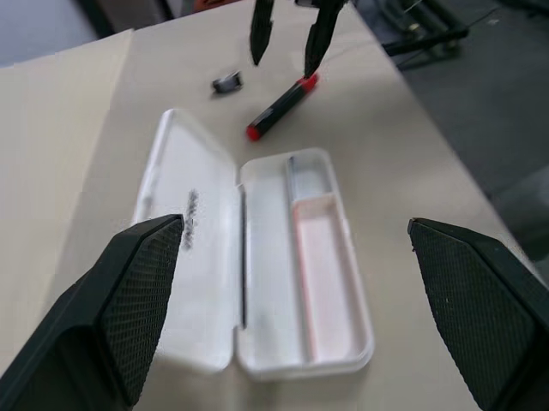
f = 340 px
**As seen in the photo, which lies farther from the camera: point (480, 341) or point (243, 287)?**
point (243, 287)

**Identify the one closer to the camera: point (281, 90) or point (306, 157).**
point (306, 157)

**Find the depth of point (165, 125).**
around 23.1 centimetres

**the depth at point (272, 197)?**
around 29.4 centimetres

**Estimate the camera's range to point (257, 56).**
around 33.4 centimetres

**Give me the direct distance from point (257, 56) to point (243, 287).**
around 22.5 centimetres

